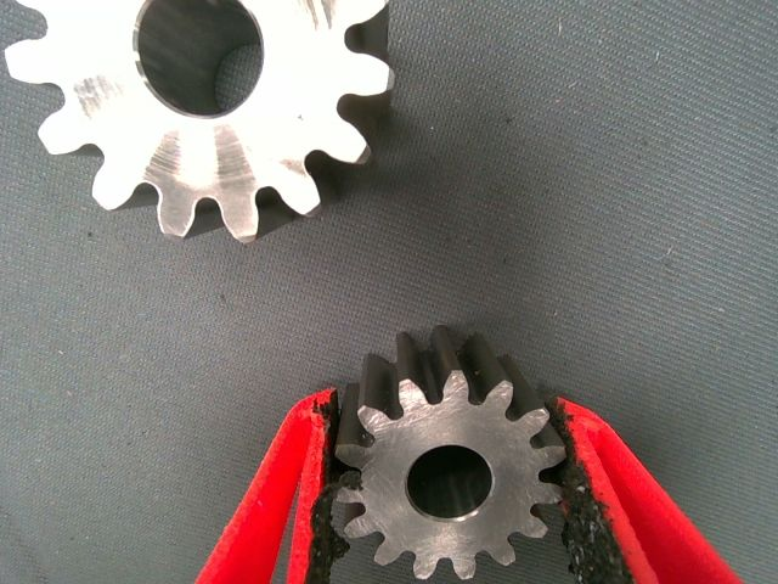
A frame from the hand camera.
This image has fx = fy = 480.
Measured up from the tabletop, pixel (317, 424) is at 0.9 inches.
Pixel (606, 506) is 1.7 inches above the tabletop.
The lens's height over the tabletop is 3.9 inches.
